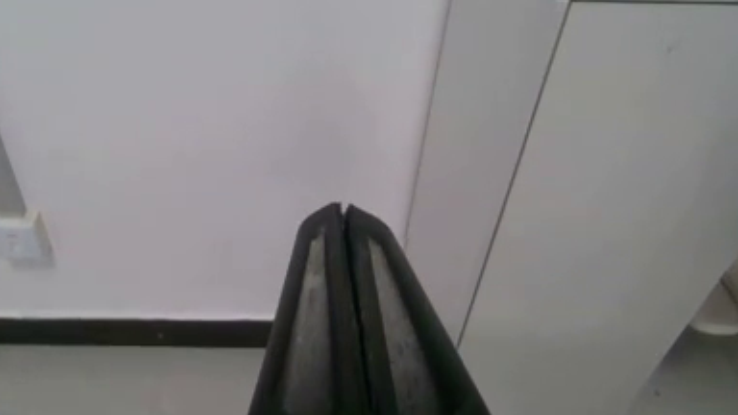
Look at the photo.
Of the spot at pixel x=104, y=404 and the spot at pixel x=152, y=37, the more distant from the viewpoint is the spot at pixel x=104, y=404.
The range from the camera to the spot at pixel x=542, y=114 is forty-four centimetres.
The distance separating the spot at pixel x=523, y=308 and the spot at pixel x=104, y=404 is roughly sixty-three centimetres.
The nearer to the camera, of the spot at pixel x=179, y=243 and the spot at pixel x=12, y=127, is the spot at pixel x=12, y=127.
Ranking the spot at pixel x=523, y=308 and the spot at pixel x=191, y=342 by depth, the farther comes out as the spot at pixel x=191, y=342.
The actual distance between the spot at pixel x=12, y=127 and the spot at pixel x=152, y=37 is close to twenty-one centimetres.
